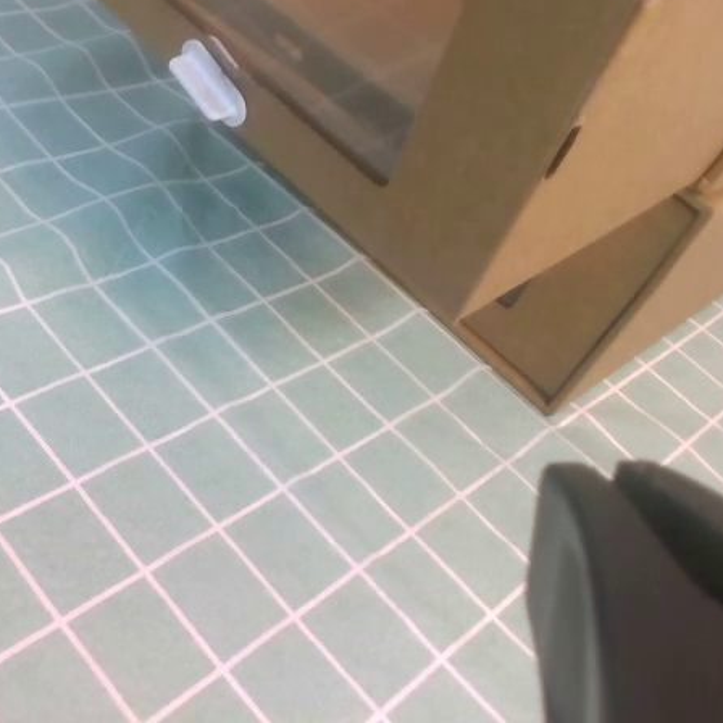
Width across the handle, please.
For the handle, the width is 0.015 metres.

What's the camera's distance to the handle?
From where the picture was taken, the handle is about 0.361 metres away.

